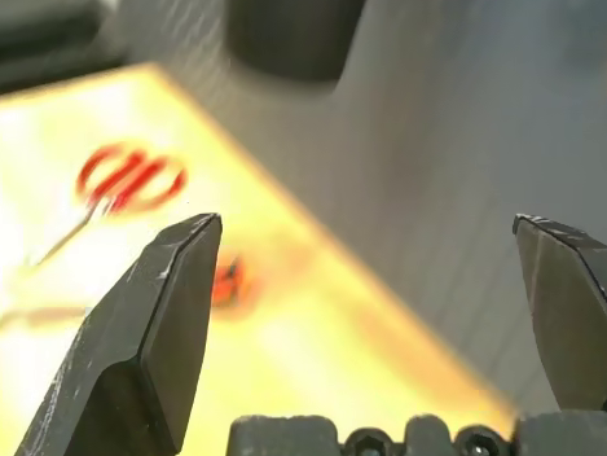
Q: Could you tell me how far apart point (227, 255) and point (245, 170) really are? Tell me briefly.
A: Best guess: 11.0 centimeters.
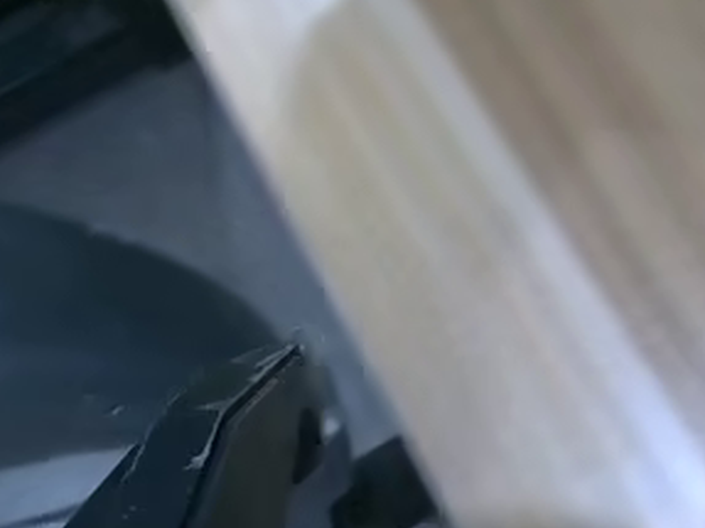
Q: Could you tell me how far apart point (416, 335) and point (67, 136) really are? Tell me briefly.
A: Best guess: 81.2 centimeters.
